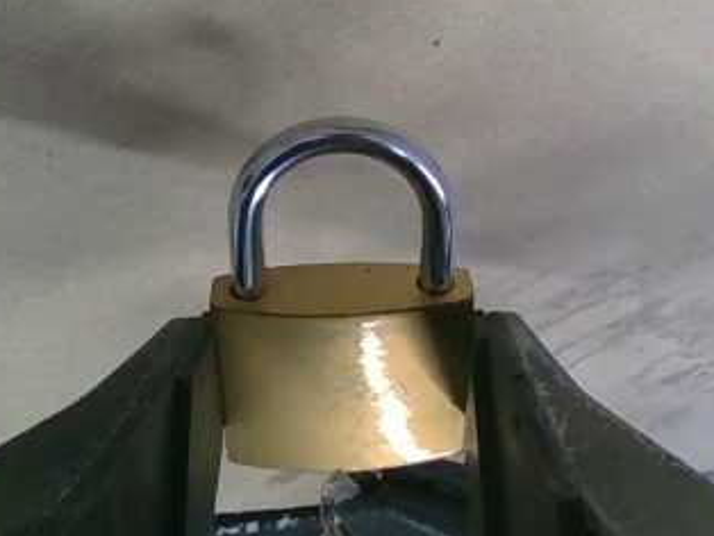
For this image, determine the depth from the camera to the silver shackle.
12.5 cm or so.
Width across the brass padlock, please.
Approximately 3.7 cm.
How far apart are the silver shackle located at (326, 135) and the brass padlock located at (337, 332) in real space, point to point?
~2.9 cm
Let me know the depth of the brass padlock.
13.6 cm, roughly.
